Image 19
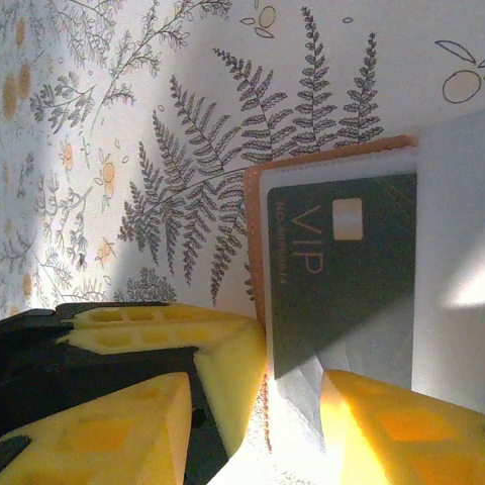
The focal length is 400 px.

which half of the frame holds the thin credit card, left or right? right
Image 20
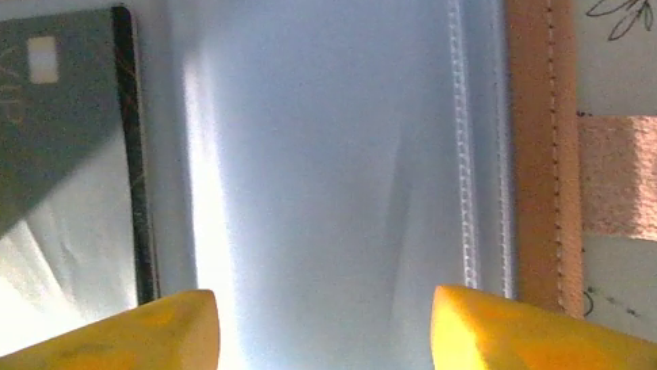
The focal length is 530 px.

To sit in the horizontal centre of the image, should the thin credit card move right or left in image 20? right
